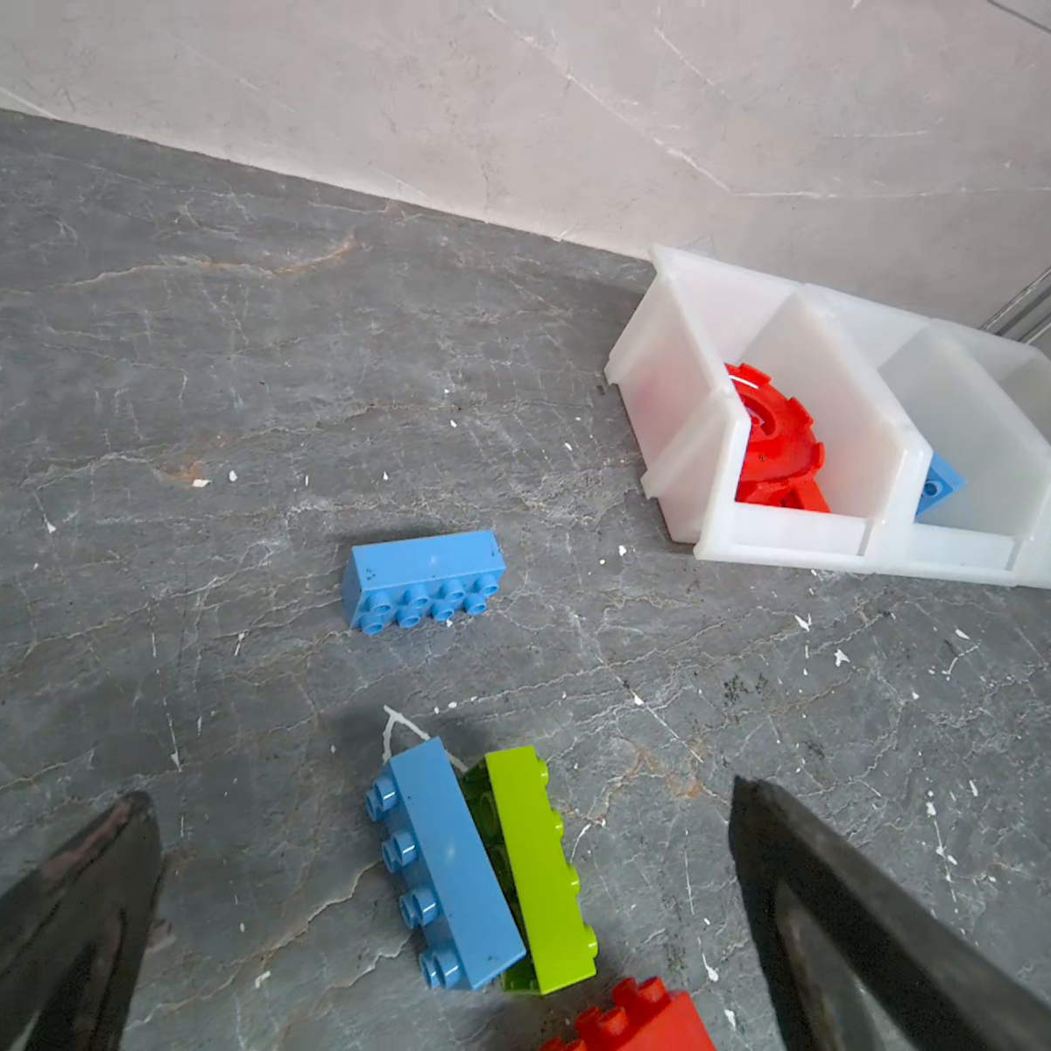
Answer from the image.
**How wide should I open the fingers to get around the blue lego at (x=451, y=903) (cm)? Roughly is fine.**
3cm

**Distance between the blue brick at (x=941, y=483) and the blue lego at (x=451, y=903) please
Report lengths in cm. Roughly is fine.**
36cm

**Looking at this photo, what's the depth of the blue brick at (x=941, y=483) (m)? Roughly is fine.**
0.35m

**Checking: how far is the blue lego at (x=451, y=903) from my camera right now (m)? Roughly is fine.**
0.18m

